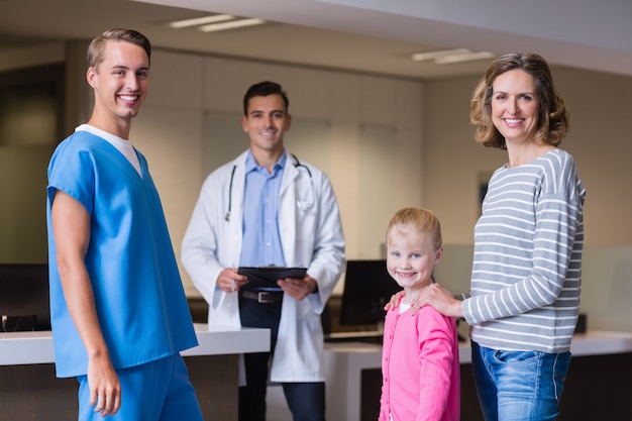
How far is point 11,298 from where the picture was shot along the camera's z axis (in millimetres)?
4195

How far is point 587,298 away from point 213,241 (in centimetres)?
332

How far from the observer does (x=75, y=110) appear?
8.04m

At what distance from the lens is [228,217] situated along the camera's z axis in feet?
13.9

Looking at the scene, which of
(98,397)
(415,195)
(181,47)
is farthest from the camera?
(415,195)

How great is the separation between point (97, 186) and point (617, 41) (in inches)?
132

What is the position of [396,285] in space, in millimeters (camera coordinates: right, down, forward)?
(424, 394, 5508)

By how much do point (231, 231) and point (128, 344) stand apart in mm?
1842

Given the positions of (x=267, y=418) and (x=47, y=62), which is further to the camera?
(x=47, y=62)

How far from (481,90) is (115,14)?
4.81m

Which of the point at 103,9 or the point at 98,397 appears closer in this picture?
the point at 98,397

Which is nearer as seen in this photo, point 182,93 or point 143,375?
point 143,375

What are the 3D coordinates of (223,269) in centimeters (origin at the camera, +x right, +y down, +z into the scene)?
(-37, 23, 414)

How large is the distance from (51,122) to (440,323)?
6461 millimetres

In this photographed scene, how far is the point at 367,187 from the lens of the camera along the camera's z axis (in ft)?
31.3

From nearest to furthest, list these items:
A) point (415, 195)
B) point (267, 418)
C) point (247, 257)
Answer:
point (247, 257) → point (267, 418) → point (415, 195)

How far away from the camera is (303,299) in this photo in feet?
13.6

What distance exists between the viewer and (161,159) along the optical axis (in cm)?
823

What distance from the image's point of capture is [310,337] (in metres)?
4.18

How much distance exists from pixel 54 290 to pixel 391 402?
2.81ft

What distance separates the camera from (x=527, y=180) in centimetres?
238

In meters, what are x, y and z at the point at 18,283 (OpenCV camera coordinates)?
(-1.20, 0.29, 4.20)

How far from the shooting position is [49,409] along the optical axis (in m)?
3.66
